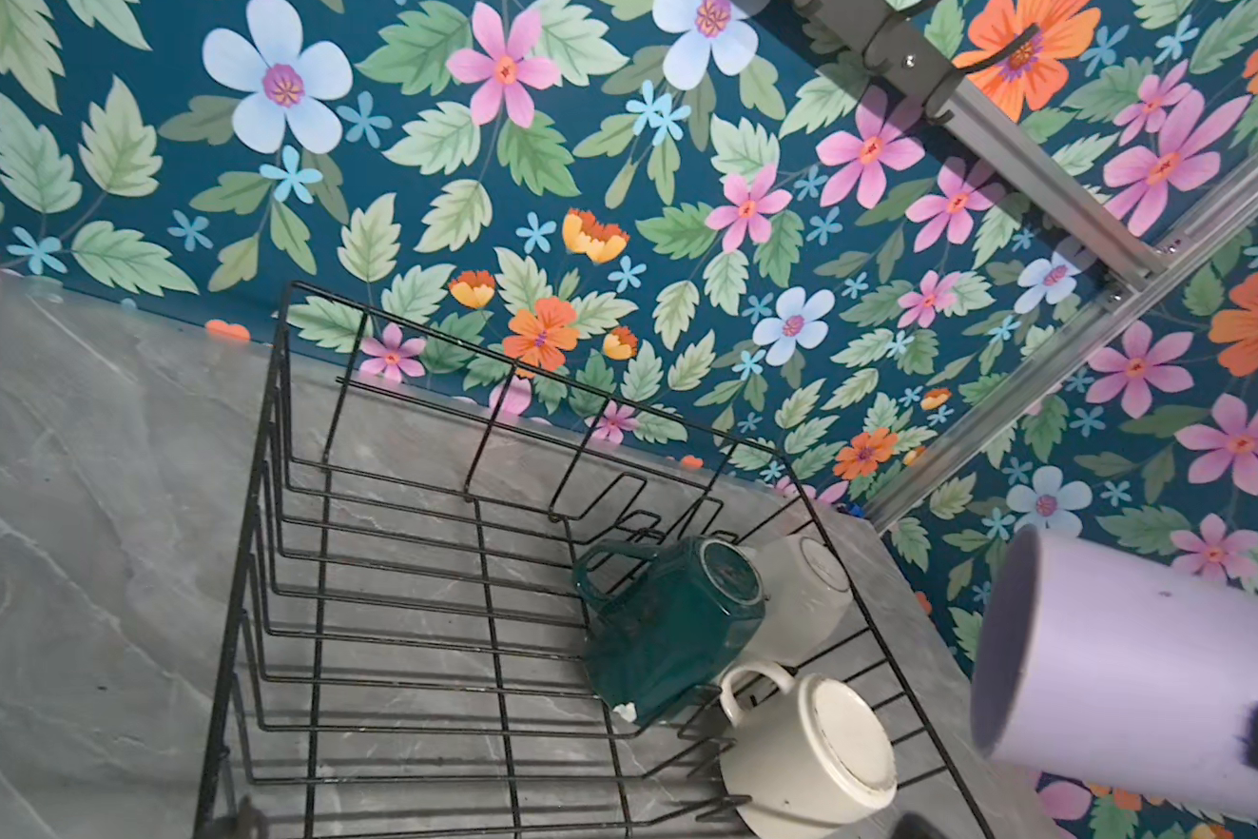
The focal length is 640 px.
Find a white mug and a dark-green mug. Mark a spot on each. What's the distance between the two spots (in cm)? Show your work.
White mug: pixel (810, 761), depth ≈ 38.7 cm
Dark-green mug: pixel (677, 622), depth ≈ 38.7 cm
Difference in the image plane ≈ 11.3 cm
Depth difference = 38.7 − 38.7 = 0.0 cm
Total distance = √(difference in the image plane² + depth difference²) = √(11.3² + 0.0²) = 11.3 cm
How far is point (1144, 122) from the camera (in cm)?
58.2
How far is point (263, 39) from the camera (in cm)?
40.4
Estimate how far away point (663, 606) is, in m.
0.39
